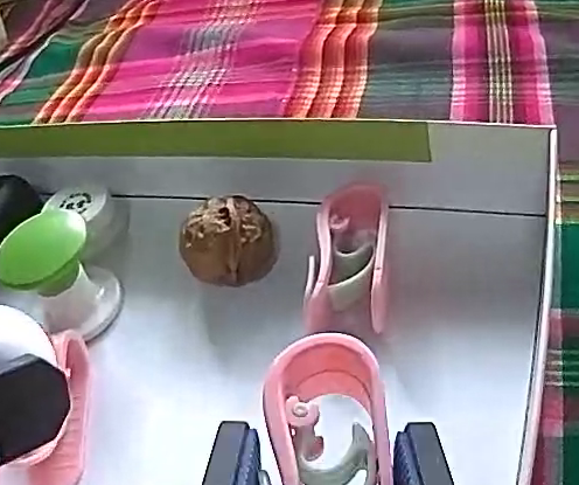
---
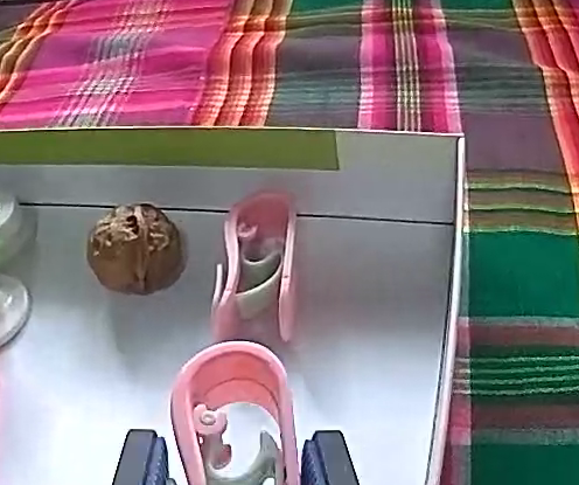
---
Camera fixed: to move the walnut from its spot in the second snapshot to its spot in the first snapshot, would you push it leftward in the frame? No
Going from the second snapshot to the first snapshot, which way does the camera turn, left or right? Left
